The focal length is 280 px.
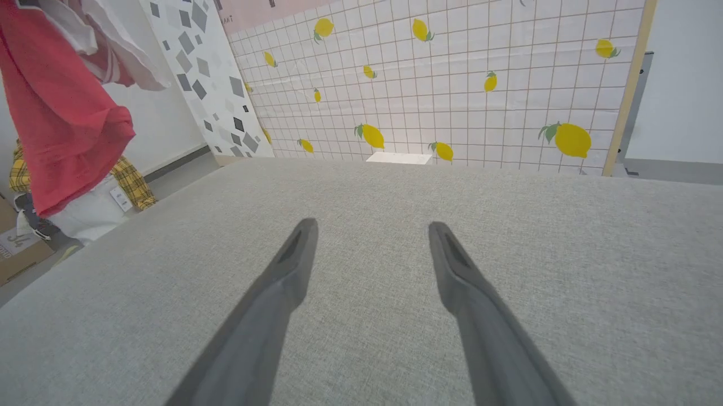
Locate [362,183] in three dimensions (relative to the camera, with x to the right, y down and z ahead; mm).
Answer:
(1, -23, 375)

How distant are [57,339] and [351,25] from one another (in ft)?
2.969

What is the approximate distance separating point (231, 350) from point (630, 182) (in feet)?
1.261

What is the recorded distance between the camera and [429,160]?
0.904 m

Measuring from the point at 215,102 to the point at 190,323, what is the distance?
1.370 metres

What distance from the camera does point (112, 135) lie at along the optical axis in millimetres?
336

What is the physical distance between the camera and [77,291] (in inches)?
12.21

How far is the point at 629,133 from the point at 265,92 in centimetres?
124.3

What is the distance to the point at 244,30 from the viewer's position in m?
1.014

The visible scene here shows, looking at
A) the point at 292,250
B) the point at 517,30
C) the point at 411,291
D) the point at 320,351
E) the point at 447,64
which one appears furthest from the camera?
the point at 447,64

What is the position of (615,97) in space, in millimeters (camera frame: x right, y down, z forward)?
(566, -231, 605)

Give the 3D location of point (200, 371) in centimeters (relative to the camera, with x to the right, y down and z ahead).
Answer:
(-3.4, 3.6, 5.7)

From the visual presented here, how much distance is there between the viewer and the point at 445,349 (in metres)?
0.169

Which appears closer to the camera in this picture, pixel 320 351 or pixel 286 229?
pixel 320 351

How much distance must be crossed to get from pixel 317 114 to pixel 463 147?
558 millimetres

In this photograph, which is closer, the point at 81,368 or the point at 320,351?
the point at 320,351

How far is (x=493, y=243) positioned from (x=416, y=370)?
12.3cm

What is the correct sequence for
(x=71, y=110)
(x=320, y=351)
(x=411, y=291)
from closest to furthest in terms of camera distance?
(x=320, y=351), (x=411, y=291), (x=71, y=110)

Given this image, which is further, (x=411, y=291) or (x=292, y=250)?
(x=411, y=291)

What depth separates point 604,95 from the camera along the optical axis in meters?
0.615

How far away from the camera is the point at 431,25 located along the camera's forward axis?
28.26 inches

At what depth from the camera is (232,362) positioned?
61mm

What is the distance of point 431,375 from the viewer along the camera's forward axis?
160 millimetres
